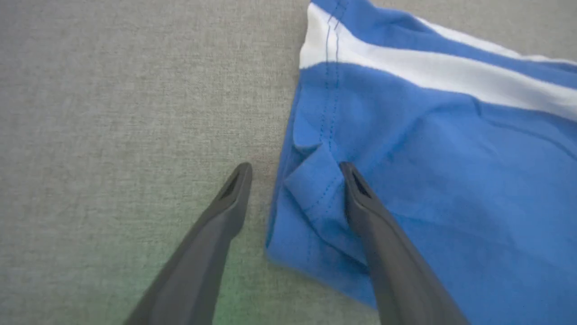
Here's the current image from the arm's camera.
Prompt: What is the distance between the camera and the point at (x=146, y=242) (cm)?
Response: About 9.2 centimeters.

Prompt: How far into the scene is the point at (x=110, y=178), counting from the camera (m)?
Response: About 0.099 meters.

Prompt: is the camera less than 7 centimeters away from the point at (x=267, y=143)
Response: Nope.

